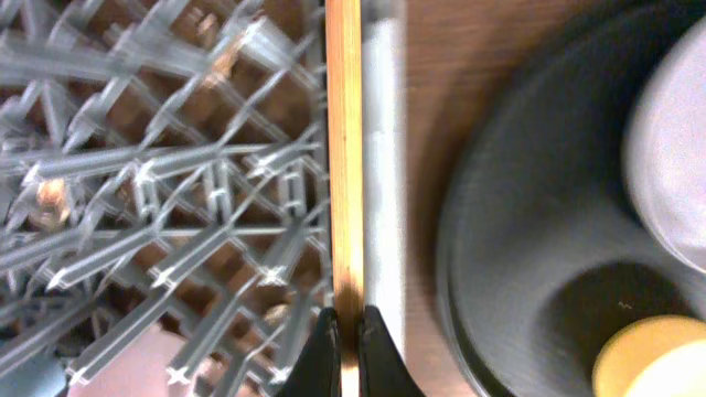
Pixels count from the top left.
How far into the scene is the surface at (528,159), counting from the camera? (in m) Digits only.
0.24
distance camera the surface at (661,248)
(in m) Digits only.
0.25
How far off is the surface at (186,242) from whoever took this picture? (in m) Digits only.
0.25
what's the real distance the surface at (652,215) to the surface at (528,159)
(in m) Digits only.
0.09
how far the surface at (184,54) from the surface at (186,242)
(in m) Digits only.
0.12
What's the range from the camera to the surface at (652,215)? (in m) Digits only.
0.24
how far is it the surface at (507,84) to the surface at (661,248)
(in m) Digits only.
0.16
